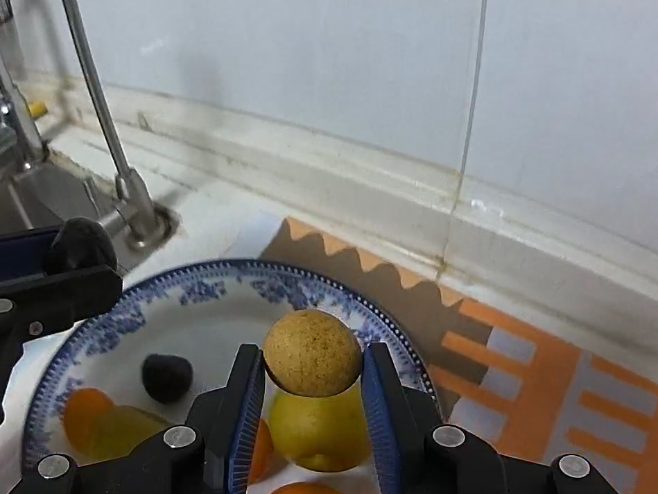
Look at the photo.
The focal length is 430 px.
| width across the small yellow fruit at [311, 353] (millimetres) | 26 |
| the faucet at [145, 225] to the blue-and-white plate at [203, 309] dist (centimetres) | 11.4 |
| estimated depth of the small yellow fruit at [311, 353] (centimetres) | 10.9 |
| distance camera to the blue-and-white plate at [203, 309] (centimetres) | 24.7 |
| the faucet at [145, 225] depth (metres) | 0.322 |
